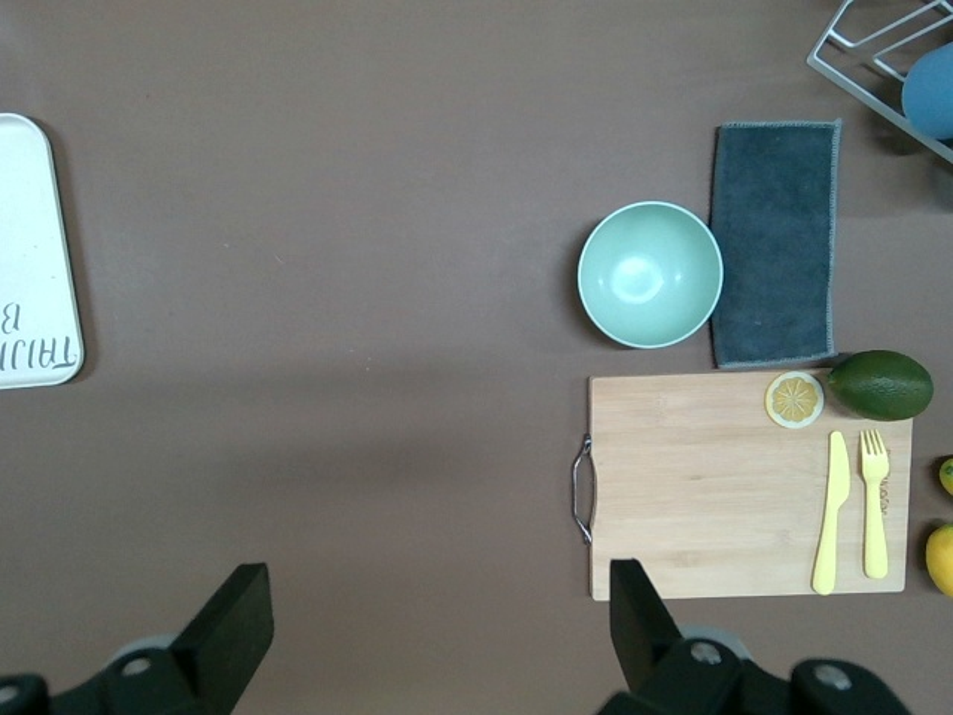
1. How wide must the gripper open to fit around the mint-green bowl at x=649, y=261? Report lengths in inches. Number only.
5.2
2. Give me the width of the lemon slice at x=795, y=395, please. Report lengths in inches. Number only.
2.3
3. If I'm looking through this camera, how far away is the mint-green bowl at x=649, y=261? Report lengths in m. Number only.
0.563
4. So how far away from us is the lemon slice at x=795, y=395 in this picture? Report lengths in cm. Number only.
57.5
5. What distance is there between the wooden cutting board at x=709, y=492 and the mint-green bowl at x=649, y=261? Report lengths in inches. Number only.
9.6
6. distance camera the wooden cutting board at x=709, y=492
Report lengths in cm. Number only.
58.9
